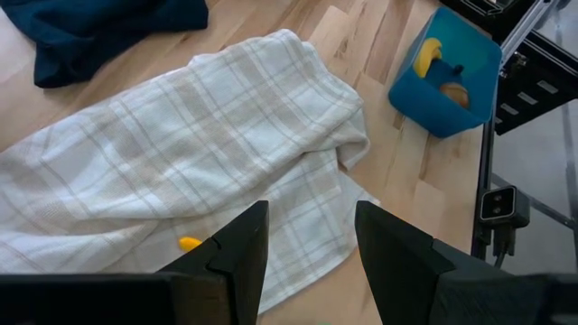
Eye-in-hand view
(1) Where is the navy cloth at [81, 31] left-right relative to the gripper fingers, and how far? Give it in mm.
Solution: Something like 218 millimeters to the left.
(2) What is the remaining forward travel for the fingers to reach the checked cloth at [233, 132]? Give it in mm.
Solution: Around 207 millimeters forward.
(3) Tell me whether the checked cloth at [233, 132] sits left of the fingers.
Solution: Yep
(4) Along the approach axis only, how far from the fingertips to the navy cloth at [81, 31]? Give it in mm.
Solution: It's 218 millimeters.
(5) To center the gripper's aim on the navy cloth at [81, 31], which vertical direction in the camera picture?
Solution: Up, toward the navy cloth at [81, 31].
